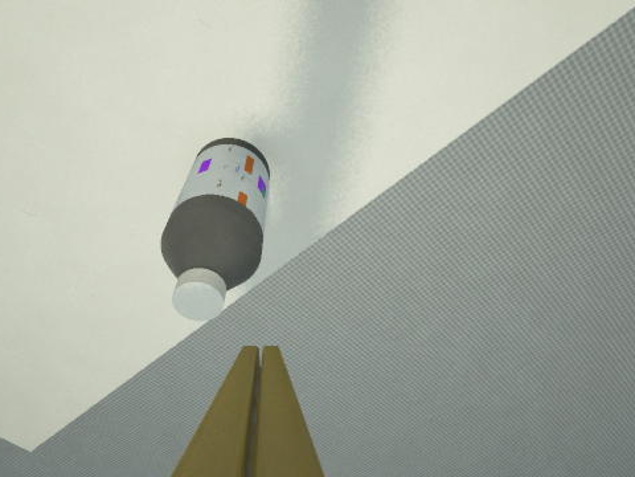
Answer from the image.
quick q: the bottle at [217, 227] farther from cam than pixel [549, 86]?
No.
What distance separates pixel [140, 309] from the camera? Tell me briefly.
Looks like 49.5 cm.
Please report the distance between the lens and pixel [293, 184]. Answer in a sentence.
I'd estimate 42.2 cm.
Estimate depth: pixel [266, 58]. Tell me briefly.
About 36.2 cm.
Does pixel [626, 88] lie beyond 200 cm of the camera?
No.
In this picture, how far from the camera is pixel [81, 227]? Tell me briefly.
43.7 cm or so.
Looking at this photo, what's the depth of pixel [230, 195]? Answer in a sentence.
It's 31.4 cm away.
